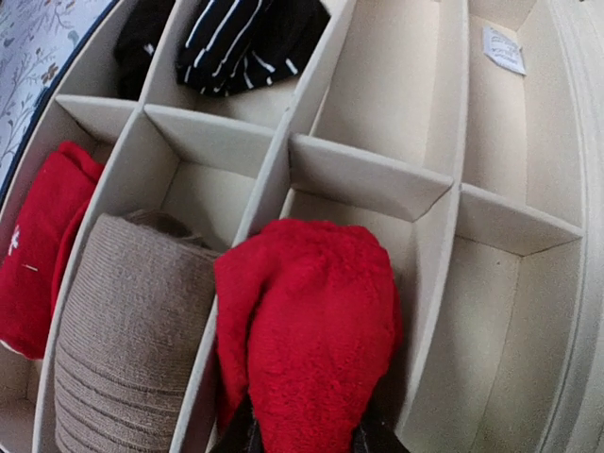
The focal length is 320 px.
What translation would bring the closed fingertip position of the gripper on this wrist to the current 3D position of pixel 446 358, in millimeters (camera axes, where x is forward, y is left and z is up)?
(32, -62, -7)

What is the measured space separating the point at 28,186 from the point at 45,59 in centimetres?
16.2

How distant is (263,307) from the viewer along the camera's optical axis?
0.073m

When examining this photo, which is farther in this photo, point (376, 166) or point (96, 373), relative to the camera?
point (376, 166)

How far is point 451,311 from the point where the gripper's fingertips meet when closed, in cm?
7.4

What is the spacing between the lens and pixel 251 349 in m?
0.070

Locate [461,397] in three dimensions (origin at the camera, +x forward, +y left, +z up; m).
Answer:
(0.120, -0.072, -0.079)

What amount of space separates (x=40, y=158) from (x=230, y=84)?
0.333 feet

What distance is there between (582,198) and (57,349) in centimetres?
19.6

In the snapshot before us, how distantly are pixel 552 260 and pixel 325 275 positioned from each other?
10.2 centimetres

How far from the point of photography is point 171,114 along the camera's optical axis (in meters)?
0.107

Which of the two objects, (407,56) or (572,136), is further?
(407,56)

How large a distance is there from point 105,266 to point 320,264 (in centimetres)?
6.4

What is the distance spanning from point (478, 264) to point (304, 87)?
0.107 metres

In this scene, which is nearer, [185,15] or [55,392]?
[55,392]

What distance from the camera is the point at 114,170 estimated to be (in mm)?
101

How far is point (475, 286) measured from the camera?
13.0 cm

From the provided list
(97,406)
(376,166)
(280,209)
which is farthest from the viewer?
(280,209)

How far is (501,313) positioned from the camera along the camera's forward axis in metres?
0.126

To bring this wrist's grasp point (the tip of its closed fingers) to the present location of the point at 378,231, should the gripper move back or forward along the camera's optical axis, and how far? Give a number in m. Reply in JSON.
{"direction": "forward", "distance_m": 0.044}

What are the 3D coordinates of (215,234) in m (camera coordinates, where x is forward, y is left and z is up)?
(0.141, 0.040, -0.005)

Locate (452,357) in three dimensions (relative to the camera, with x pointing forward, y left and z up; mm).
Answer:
(125, -66, -59)

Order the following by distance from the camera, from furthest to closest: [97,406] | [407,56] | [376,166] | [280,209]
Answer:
1. [407,56]
2. [280,209]
3. [376,166]
4. [97,406]

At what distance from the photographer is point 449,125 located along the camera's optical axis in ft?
0.377

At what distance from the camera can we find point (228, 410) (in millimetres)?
82

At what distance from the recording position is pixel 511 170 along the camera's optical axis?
14.3cm

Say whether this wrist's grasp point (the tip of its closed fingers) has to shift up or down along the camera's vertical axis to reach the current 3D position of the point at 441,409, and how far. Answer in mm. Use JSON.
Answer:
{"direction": "down", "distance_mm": 31}
